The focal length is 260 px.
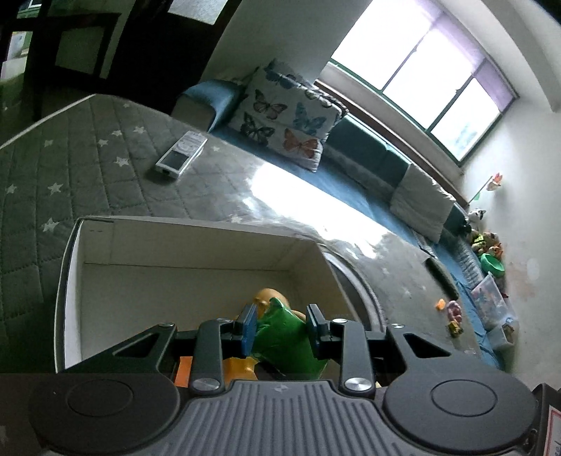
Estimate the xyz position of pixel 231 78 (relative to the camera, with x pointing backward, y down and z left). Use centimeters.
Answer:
(-139.7, -108.0, 32.0)

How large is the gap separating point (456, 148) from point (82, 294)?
3429 mm

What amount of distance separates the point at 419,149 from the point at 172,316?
9.342 feet

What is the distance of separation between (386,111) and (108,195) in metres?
2.575

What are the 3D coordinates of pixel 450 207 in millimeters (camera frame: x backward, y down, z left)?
(-1902, -340, -1452)

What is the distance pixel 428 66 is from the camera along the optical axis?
1915 mm

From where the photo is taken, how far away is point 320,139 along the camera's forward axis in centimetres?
154.5

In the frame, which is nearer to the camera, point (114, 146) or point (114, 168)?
point (114, 168)

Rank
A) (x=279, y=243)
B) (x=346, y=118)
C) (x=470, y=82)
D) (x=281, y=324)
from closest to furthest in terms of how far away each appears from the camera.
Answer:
(x=281, y=324) < (x=279, y=243) < (x=346, y=118) < (x=470, y=82)

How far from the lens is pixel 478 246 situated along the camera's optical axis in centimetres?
191.5

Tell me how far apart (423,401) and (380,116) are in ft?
8.763

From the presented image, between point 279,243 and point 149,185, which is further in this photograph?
point 149,185

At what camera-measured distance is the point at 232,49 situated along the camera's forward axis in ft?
4.702

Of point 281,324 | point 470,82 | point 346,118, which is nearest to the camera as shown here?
point 281,324

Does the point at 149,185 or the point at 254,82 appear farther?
the point at 254,82

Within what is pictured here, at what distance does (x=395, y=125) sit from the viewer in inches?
87.76

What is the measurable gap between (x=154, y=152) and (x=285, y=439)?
0.462 m

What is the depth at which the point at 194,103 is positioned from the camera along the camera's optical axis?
1019 millimetres

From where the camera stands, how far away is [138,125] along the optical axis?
424mm

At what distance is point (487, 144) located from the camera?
218.7 cm

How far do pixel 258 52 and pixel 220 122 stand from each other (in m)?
0.712

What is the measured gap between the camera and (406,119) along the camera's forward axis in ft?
7.175

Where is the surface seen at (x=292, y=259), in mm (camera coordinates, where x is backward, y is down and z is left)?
(-349, 17, -14)
